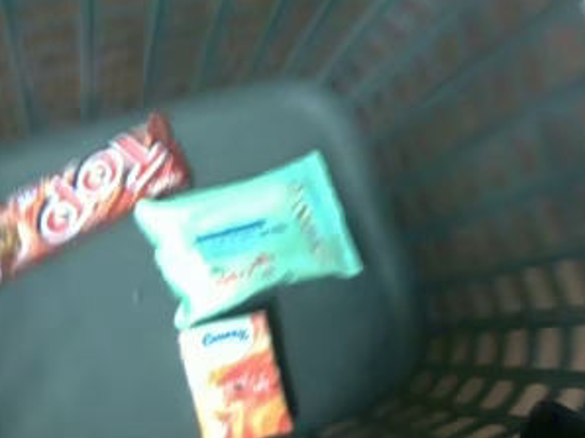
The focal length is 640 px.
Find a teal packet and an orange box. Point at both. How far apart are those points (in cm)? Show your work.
Teal packet: pixel (248, 236), depth: about 40.6 cm
Orange box: pixel (226, 346), depth: about 38.3 cm
Offset across the image: about 6.6 cm
Depth offset = 40.6 - 38.3 = 2.3 cm
Distance = sqrt(offset across the image^2 + depth offset^2) = sqrt(6.6^2 + 2.3^2) = 7.0 cm
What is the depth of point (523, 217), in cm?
33.2
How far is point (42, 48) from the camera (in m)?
0.314
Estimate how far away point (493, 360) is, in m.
0.360
